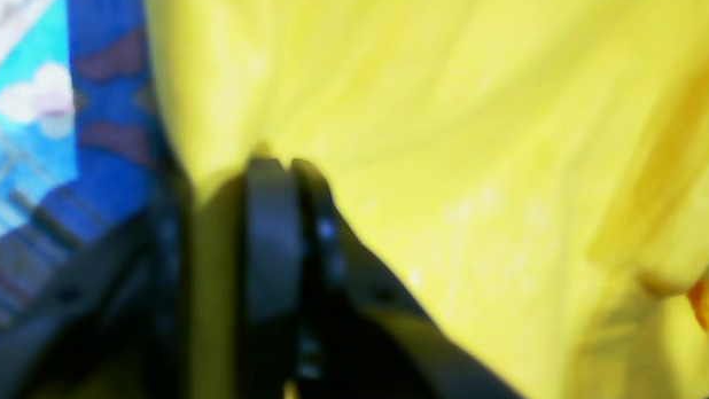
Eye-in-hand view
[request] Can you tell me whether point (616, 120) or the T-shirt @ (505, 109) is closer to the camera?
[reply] the T-shirt @ (505, 109)
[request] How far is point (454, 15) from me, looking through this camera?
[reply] about 0.155 m
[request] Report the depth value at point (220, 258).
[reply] about 0.102 m
